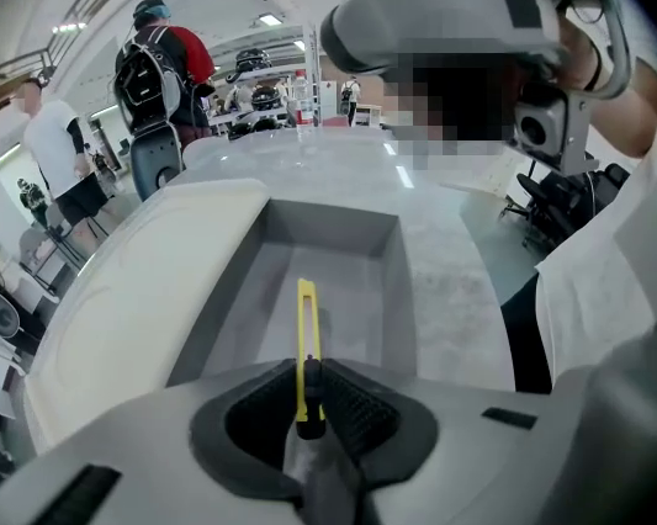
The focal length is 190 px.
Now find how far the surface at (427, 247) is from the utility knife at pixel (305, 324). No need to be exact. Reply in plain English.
The straight-line distance between the utility knife at pixel (305, 324) and the surface at (427, 247) is 183 millimeters.
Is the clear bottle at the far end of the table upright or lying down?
Upright
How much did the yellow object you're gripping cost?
Can't tell from the photo
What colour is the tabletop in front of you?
White
